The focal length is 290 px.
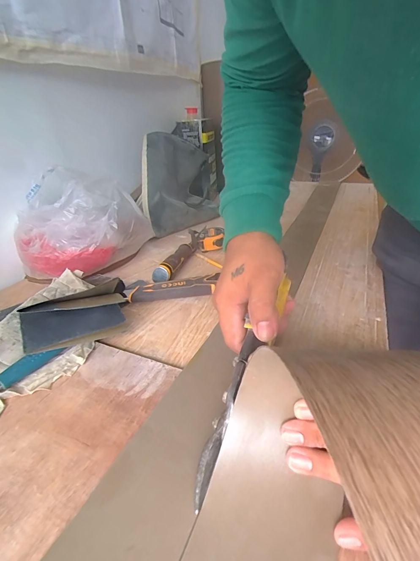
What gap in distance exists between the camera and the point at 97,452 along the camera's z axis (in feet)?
0.799

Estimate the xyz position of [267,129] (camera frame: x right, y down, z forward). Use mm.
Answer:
(66, -174, 338)

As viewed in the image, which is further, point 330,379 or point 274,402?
point 274,402

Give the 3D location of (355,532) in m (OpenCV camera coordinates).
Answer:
(0.087, 0.150, 0.174)

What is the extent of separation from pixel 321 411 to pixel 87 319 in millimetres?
328

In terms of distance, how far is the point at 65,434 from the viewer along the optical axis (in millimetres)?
259

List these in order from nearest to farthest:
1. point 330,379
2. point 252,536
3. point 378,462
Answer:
point 378,462 < point 330,379 < point 252,536

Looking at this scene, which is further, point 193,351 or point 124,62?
point 124,62

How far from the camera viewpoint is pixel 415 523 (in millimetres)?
72

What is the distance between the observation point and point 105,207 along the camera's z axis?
49.9cm

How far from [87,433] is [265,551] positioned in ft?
0.545

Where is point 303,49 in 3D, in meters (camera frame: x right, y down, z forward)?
(0.070, -0.172, 0.218)

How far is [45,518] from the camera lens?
0.669ft

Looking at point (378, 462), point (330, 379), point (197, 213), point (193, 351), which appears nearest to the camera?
point (378, 462)

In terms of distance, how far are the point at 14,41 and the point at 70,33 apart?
10.8 cm

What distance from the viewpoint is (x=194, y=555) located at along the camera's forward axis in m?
0.181

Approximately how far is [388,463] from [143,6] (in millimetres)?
886

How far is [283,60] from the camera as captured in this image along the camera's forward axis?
300 millimetres

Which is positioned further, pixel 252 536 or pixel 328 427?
pixel 252 536

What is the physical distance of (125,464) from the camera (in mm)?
231

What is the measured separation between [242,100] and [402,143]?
0.729 ft

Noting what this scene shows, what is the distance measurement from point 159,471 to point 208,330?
7.58 inches

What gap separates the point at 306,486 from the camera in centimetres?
20.0
